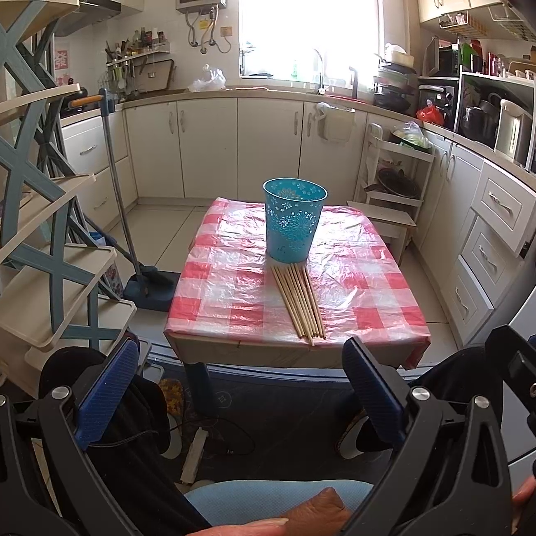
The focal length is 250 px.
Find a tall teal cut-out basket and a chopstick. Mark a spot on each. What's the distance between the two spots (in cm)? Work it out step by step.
Tall teal cut-out basket: at (293, 201), depth: about 45.9 cm
Chopstick: at (293, 280), depth: about 51.6 cm
Gap in the image plane: about 15.0 cm
Depth gap = 51.6 - 45.9 = 5.7 cm
Distance = sqrt(gap in the image plane^2 + depth gap^2) = sqrt(15.0^2 + 5.7^2) = 16.0 cm
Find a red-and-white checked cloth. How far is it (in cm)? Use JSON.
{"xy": [227, 295], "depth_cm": 48.1}
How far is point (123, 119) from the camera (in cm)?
133.5
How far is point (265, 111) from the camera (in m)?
1.230
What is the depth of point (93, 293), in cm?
41.0
